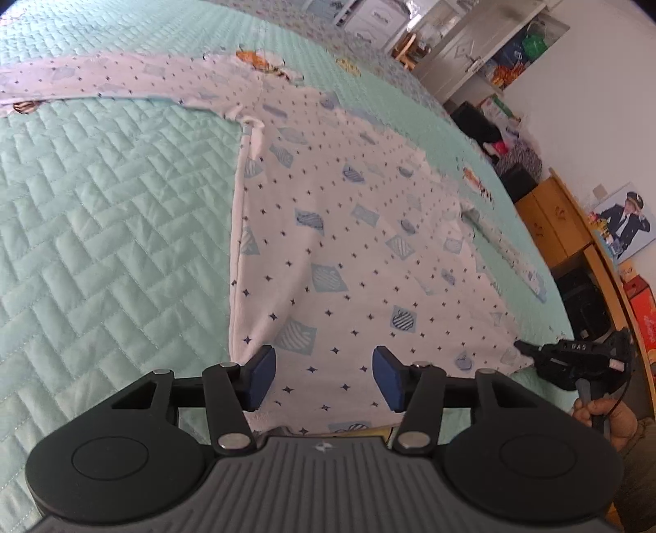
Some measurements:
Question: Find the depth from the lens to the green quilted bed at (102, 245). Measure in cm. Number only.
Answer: 14.0

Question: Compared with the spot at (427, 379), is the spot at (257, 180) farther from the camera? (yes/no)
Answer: Yes.

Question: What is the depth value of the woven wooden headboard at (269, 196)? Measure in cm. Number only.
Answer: Woven wooden headboard not visible.

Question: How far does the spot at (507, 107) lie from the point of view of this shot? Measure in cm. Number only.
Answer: 176.6

